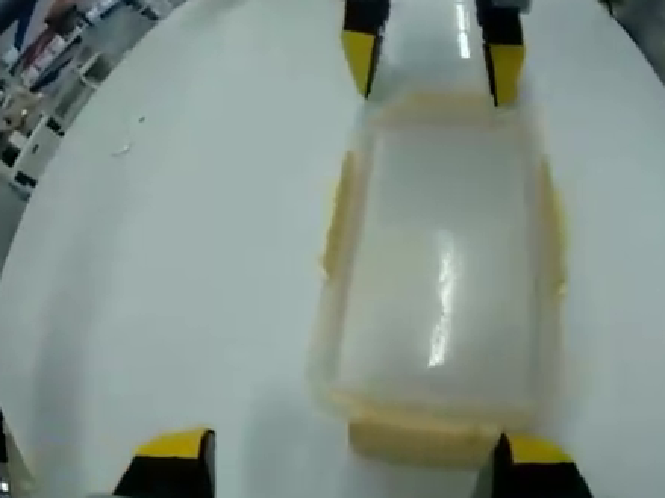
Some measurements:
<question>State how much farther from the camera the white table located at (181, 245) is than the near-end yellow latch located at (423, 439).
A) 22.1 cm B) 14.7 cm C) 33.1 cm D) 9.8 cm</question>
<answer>D)</answer>
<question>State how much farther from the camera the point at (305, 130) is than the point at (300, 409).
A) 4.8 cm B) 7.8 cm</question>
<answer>B)</answer>
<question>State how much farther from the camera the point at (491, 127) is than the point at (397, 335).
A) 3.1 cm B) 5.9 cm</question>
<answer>A)</answer>
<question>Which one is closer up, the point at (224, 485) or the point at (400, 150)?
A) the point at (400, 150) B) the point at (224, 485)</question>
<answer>B)</answer>
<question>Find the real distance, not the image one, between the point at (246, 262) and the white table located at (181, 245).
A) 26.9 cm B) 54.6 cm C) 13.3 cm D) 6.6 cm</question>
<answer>D)</answer>
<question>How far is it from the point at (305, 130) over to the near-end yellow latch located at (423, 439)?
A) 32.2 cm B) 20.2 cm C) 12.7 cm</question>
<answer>B)</answer>
